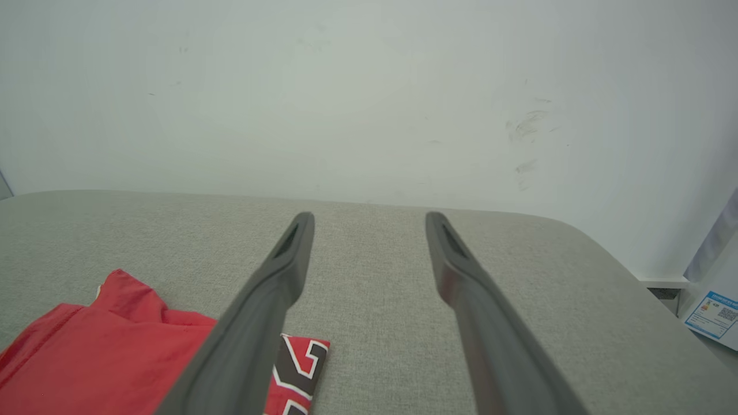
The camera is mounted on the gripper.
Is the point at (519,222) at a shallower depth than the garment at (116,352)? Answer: No.
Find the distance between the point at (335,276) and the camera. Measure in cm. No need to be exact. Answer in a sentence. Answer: From where the picture was taken, the point at (335,276) is about 31 centimeters away.
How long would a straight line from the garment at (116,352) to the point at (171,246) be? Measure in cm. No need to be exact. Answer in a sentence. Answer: The real-world distance between the garment at (116,352) and the point at (171,246) is approximately 16 centimeters.
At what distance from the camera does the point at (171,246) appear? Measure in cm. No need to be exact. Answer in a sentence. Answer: The point at (171,246) lies at roughly 35 centimeters from the camera.
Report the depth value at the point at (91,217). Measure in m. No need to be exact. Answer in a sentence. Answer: From where the picture was taken, the point at (91,217) is about 0.43 meters away.
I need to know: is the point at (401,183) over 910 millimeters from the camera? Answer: No.
